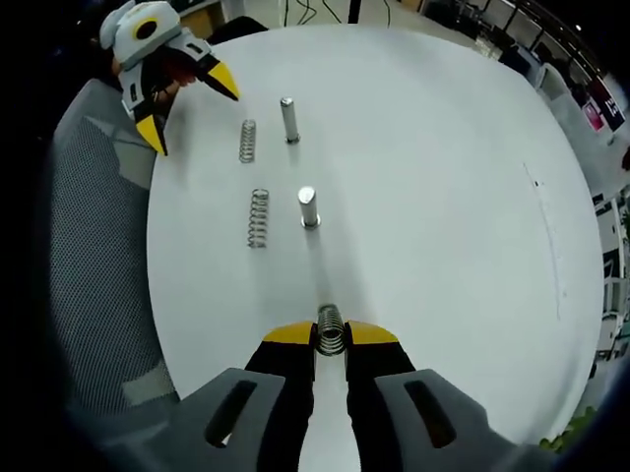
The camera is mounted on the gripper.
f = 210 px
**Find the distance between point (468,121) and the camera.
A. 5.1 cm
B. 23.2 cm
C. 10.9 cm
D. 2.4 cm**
B

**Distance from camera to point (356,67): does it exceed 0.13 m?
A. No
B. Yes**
B

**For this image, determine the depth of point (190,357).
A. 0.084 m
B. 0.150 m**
B

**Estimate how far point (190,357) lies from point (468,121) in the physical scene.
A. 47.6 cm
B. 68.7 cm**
A

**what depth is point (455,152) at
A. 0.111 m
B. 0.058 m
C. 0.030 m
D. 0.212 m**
D

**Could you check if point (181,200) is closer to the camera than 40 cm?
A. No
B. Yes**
B

